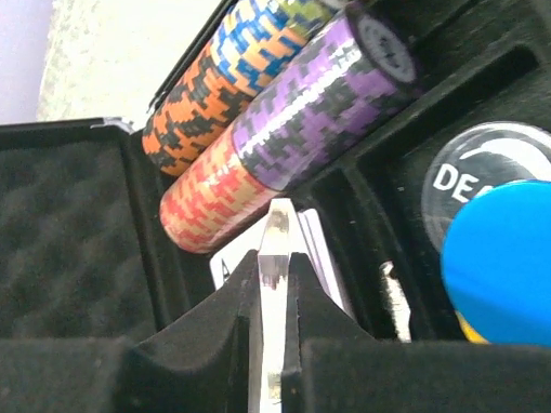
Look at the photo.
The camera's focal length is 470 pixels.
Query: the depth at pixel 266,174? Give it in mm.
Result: 184mm
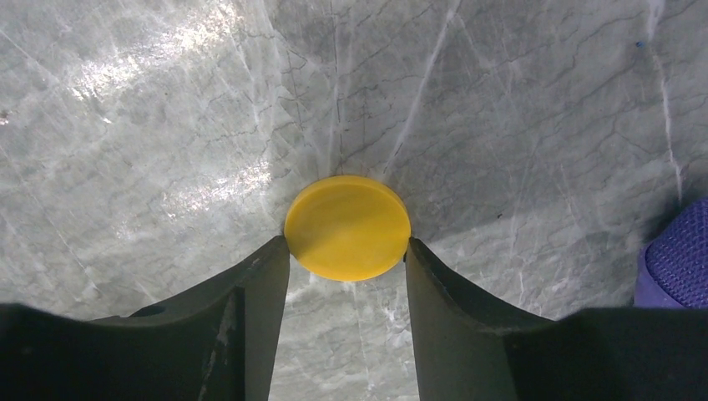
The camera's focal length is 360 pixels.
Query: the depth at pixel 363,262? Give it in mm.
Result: 149mm
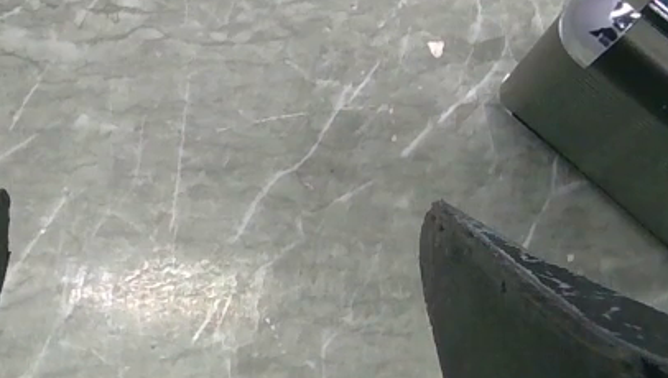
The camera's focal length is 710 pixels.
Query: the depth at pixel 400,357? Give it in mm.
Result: 375mm
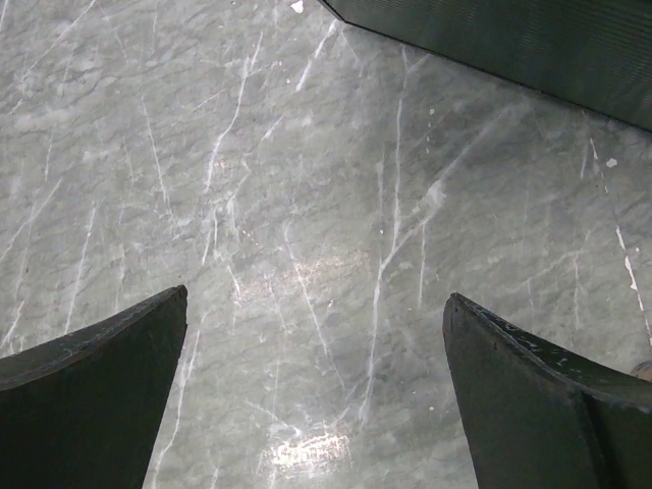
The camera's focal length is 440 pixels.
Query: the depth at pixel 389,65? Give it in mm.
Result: 328mm
